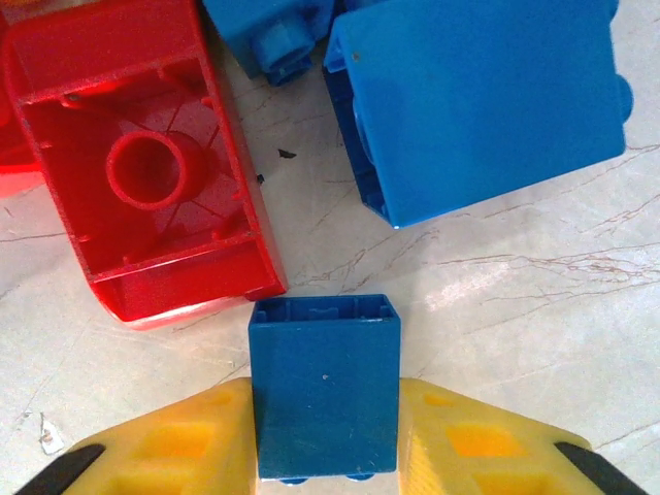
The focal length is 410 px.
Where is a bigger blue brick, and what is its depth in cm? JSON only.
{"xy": [485, 103], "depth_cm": 5.9}
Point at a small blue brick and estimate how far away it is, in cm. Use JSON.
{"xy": [324, 352], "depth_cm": 8.3}
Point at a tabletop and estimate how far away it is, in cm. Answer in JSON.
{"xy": [536, 309], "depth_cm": 10.2}
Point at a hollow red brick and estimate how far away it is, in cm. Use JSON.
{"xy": [155, 175], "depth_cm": 7.3}
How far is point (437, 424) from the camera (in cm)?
6.9
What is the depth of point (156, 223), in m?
0.080
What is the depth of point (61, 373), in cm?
9.8
